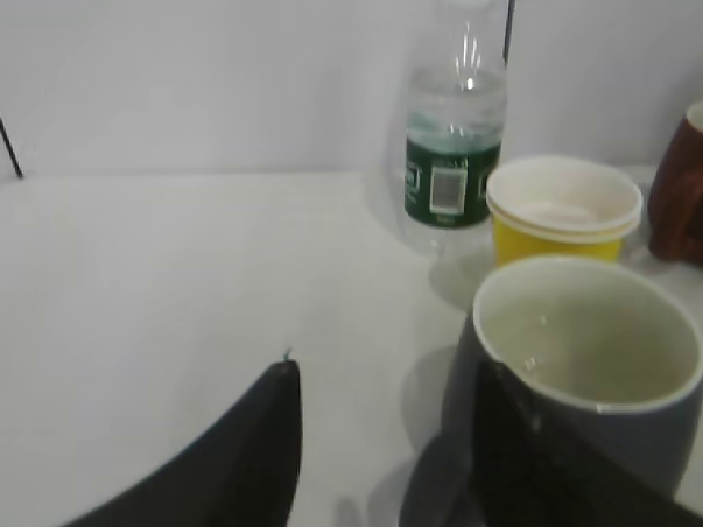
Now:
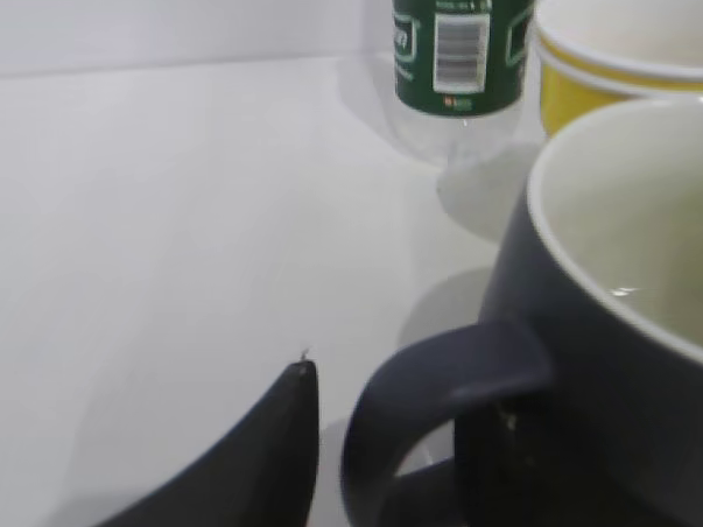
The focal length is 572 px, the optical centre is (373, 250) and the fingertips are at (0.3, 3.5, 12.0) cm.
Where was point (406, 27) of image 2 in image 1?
[413, 171]
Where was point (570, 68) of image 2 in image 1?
[503, 218]
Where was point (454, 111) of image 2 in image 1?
[443, 224]
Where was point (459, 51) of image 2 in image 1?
[447, 189]
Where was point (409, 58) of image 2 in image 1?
[415, 190]
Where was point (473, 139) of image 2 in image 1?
[456, 242]
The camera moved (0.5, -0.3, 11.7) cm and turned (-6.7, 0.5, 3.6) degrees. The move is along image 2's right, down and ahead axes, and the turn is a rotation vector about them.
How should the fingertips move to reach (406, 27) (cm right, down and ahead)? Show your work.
In image 1: (413, 171)
Lens distortion: small
Corrected for the turn = (413, 171) rotated by (6.7, -0.5, -3.6) degrees = (402, 99)
Parallax in y = 99 - 27 = 72 px
Pixels from centre = 99 - 250 = -151 px
Depth = (focal length · move down - pixels from centre · move ahead) / parallax = (572 · (-0.3) - (-151) · 11.7) / 72 = (-171.6 - (-1766.7)) / 72 = 1595.1 / 72 = 22.2 cm
Right of the camera = (x - centre x) · depth / focal length = (406 - 373) · 22.2 / 572 = 1.3 cm
Down from the camera = (y - centre y) · depth / focal length = (27 - 250) · 22.2 / 572 = -8.7 cm
From the fingertips = (right, down, depth) - fingertips = (1.3, -8.7, 22.2) - (0.3, 3.5, 12.0) = (1.0, -12.2, 10.2) cm
Would the fingertips close on that exact spot? no
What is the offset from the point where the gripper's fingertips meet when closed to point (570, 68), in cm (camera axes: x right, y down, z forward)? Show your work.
In image 1: (503, 218)
Lens distortion: small
Corrected for the turn = (503, 218) rotated by (6.7, -0.5, -3.6) degrees = (495, 142)
Parallax in x = 495 - 570 = -75 px
Pixels from centre = 495 - 373 = 122 px
Depth = (focal length · move right - pixels from centre · move ahead) / parallax = (572 · 0.5 - 122 · 11.7) / (-75) = (286 - 1427.4) / (-75) = -1141.4 / (-75) = 15.2 cm
Right of the camera = (x - centre x) · depth / focal length = (570 - 373) · 15.2 / 572 = 5.2 cm
Down from the camera = (y - centre y) · depth / focal length = (68 - 250) · 15.2 / 572 = -4.8 cm
From the fingertips = (right, down, depth) - fingertips = (5.2, -4.8, 15.2) - (0.3, 3.5, 12.0) = (4.9, -8.3, 3.2) cm
Would the fingertips close on that exact spot? no
